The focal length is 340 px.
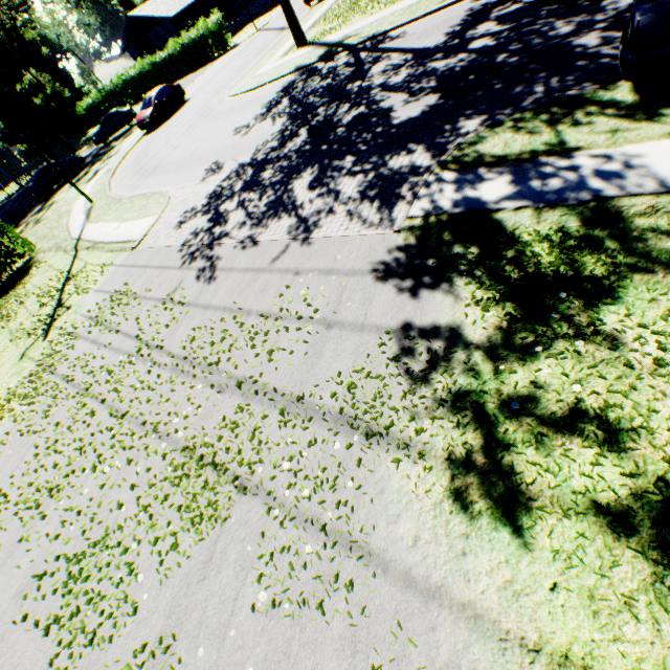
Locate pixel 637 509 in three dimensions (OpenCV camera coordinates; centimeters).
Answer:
(253, 146, 280)

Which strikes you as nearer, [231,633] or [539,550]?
[539,550]

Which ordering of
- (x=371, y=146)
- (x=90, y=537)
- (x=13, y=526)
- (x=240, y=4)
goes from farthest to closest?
(x=240, y=4)
(x=371, y=146)
(x=13, y=526)
(x=90, y=537)

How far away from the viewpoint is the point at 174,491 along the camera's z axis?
4867mm

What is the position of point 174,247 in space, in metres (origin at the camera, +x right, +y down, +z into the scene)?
(-4.97, -2.70, 10.36)

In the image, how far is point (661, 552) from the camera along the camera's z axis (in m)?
2.61

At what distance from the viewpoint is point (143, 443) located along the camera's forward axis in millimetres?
5754

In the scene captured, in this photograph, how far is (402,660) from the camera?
2.88m

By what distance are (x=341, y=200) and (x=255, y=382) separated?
4613 mm

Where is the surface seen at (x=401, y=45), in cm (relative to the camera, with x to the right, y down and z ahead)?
(244, -1063, 1230)

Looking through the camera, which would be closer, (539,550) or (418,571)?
(539,550)

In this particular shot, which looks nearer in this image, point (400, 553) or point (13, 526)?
point (400, 553)

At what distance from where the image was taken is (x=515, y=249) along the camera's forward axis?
4773 mm

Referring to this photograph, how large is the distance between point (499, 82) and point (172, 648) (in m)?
11.6

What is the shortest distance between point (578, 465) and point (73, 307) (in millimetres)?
13645

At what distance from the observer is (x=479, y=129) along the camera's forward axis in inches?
269

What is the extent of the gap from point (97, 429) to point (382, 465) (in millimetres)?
5919

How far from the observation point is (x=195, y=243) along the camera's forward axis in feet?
32.2

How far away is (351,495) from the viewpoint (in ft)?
12.6

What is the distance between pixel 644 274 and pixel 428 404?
290cm

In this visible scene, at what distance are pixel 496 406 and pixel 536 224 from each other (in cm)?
290

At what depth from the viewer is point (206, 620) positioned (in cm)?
373

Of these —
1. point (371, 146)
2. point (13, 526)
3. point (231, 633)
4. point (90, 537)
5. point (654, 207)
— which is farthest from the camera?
point (371, 146)
